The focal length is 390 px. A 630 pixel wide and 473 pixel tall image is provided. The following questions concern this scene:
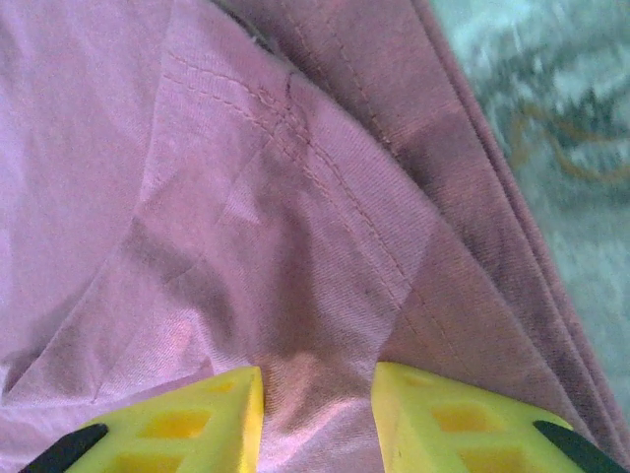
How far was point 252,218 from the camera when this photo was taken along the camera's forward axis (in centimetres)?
9.4

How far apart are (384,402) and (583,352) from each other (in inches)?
1.54

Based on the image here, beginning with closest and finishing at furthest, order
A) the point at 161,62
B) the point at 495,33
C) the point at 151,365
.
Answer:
the point at 495,33 < the point at 161,62 < the point at 151,365

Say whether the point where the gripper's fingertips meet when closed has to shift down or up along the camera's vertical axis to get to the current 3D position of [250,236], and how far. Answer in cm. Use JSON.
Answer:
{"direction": "up", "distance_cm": 3.6}

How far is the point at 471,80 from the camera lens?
0.069m

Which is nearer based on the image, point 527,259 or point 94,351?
point 527,259

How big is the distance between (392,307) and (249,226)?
0.039m

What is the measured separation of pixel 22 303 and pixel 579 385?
0.190m

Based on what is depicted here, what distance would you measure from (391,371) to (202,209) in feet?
0.205

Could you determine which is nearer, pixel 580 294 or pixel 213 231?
pixel 580 294

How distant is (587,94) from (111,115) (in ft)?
0.389

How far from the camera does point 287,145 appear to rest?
8.6cm

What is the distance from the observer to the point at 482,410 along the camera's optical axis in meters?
0.069

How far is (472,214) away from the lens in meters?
0.074

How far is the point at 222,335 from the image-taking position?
0.340ft

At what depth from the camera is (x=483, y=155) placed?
0.071m

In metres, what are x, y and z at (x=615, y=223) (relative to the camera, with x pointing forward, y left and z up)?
(0.064, -0.050, 0.002)

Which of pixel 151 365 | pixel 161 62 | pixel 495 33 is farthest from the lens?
pixel 151 365

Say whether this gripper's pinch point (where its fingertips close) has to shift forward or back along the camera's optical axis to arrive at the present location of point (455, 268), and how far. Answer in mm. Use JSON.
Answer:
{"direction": "back", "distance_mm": 18}

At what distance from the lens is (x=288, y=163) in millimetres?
87

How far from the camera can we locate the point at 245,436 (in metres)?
0.075

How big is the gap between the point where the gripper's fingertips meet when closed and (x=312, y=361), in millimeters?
6

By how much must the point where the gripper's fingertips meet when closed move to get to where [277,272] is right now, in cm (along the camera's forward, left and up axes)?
(0.0, 1.1, 2.7)

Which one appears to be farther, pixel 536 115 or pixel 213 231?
pixel 213 231

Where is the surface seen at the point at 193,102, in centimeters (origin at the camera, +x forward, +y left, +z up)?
(9.5, 3.1, 3.3)

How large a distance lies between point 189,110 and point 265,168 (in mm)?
26

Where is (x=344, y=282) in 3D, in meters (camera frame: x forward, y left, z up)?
(0.087, -0.006, -0.010)
